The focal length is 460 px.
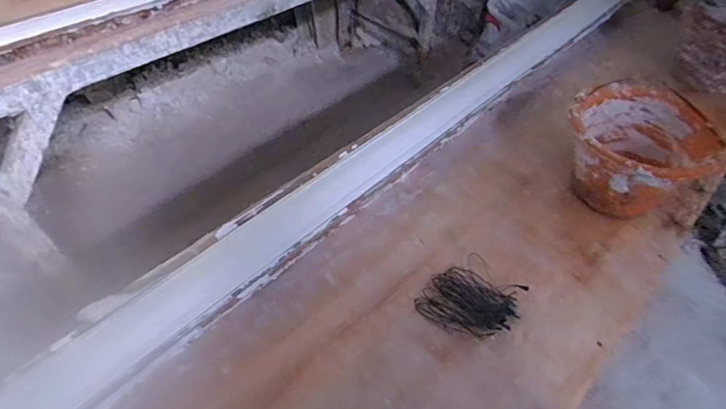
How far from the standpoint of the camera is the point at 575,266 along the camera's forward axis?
0.779m

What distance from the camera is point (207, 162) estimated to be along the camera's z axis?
243.4cm

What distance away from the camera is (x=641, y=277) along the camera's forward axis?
0.776 metres

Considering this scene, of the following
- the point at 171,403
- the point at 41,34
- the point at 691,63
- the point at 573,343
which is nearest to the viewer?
the point at 171,403

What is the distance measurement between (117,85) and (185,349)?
7.135 ft

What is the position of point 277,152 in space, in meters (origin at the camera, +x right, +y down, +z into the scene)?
(-0.474, -0.291, 2.588)

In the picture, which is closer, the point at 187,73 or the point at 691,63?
the point at 691,63

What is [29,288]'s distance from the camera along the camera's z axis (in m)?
1.609

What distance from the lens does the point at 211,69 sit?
2.592 m

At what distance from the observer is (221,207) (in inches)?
99.19

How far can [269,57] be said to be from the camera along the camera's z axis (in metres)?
2.716

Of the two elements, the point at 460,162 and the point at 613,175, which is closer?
the point at 613,175

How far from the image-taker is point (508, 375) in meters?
0.651

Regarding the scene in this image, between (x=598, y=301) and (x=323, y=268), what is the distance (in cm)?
44.8

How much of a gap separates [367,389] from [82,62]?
3.735 ft

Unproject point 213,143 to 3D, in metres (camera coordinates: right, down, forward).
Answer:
(-0.780, -0.318, 2.432)

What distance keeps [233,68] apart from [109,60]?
1.376m

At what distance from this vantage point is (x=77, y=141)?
2.138 metres

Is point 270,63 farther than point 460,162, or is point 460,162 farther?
point 270,63

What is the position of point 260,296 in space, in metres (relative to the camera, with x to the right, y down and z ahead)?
(-0.162, 0.146, 0.741)

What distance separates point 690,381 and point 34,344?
2.103 m

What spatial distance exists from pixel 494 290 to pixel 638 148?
17.18 inches

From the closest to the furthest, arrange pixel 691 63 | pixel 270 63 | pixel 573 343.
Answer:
1. pixel 573 343
2. pixel 691 63
3. pixel 270 63
